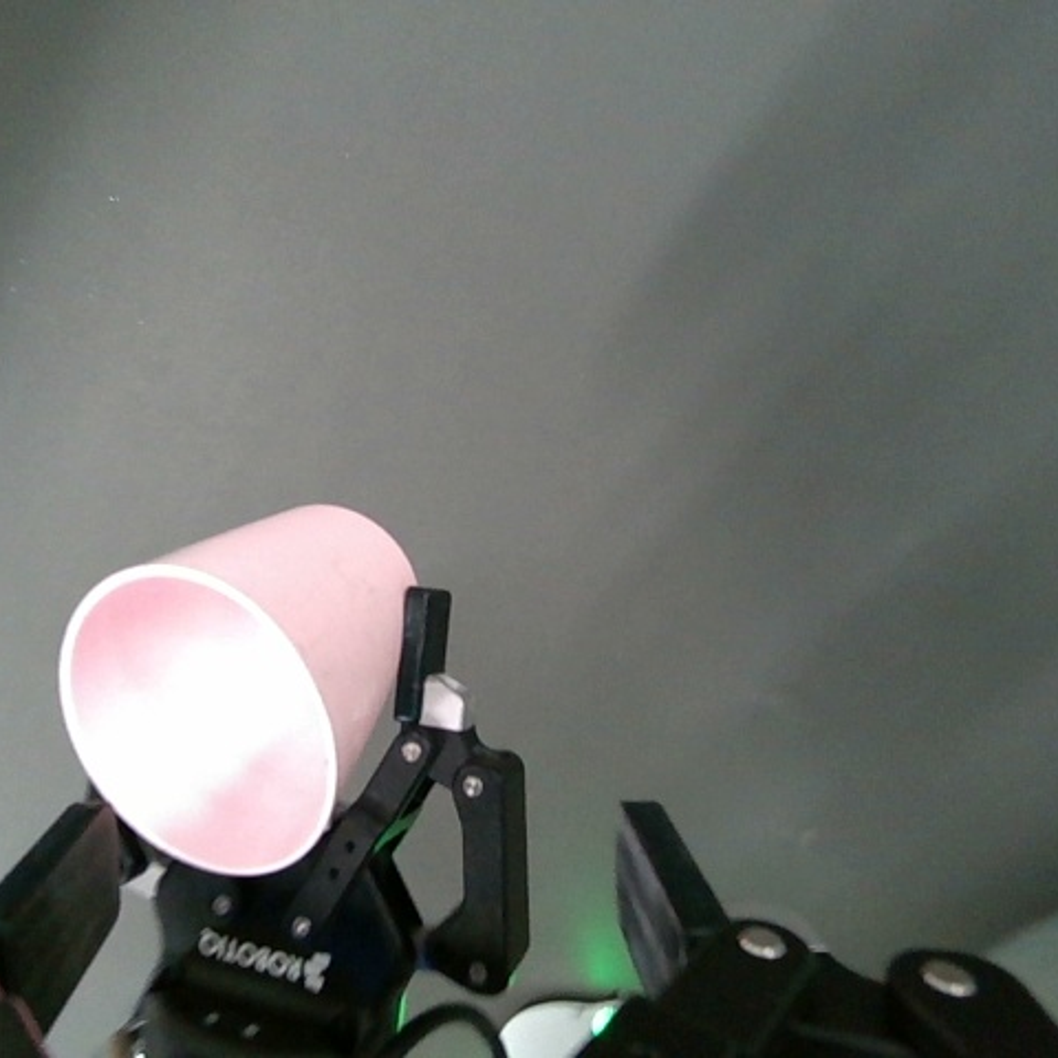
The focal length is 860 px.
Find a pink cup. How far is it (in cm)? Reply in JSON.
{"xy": [228, 666], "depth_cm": 24.6}
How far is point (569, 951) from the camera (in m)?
0.78
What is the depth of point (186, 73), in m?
0.53
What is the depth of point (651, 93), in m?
0.51
